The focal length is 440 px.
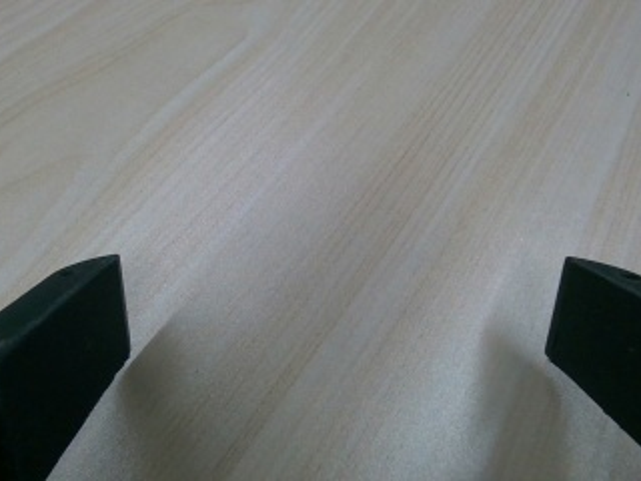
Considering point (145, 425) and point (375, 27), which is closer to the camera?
point (145, 425)

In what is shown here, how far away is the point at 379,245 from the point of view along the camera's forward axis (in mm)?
113

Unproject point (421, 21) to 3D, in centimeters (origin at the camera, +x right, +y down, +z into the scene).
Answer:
(3.7, -8.0, 15.9)

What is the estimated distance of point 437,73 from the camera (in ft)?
0.480

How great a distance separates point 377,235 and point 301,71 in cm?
6.6

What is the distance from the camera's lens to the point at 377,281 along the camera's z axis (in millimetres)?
108

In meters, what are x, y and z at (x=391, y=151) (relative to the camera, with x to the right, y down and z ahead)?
(0.021, -0.026, 0.129)

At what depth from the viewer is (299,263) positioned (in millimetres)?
109

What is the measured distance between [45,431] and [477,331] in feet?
0.287

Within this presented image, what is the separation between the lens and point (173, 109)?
0.134 meters

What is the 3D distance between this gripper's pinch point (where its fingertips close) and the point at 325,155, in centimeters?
3.5

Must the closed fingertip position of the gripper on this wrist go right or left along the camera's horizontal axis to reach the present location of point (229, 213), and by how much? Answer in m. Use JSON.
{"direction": "left", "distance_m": 0.028}

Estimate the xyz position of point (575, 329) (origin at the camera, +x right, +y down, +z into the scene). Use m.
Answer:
(0.047, 0.017, 0.083)

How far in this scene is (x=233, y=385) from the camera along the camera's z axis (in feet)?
0.306

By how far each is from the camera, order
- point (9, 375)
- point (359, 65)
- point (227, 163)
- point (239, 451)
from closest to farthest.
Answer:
point (9, 375)
point (239, 451)
point (227, 163)
point (359, 65)

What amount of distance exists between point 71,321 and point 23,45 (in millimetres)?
131

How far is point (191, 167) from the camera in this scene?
0.123 m

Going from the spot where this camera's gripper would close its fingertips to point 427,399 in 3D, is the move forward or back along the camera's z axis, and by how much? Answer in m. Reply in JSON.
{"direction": "back", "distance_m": 0.020}

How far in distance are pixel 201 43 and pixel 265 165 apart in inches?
2.33

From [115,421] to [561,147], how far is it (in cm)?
14.0

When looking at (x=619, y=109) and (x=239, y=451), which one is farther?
(x=619, y=109)

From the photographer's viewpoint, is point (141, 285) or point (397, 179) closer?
point (141, 285)

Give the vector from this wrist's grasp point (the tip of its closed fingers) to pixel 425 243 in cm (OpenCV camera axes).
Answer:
(2.3, -0.7, 0.1)

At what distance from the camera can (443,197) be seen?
122mm

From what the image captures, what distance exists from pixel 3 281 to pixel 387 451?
9.9 cm

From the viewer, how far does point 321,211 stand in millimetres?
118

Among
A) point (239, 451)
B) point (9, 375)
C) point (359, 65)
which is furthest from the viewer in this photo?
point (359, 65)
